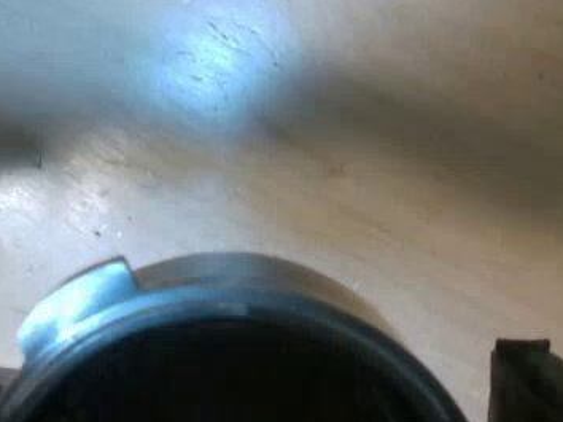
### Can you tell how far the spot at 252,110 is from the camera? [cm] Roughly is fine.
26

### Give the depth of the spot at 460,46 relative to the camera. [cm] Roughly is fine.
25

### Measure the spot at 252,110 to the spot at 460,46, straight line. [cm] Roughly is fine.
6

### Camera-to-spot at 555,132 range? [cm] Roughly is fine.
26

### How far away from the viewer does the spot at 474,338 sit? [cm] Roughly is fine.
27

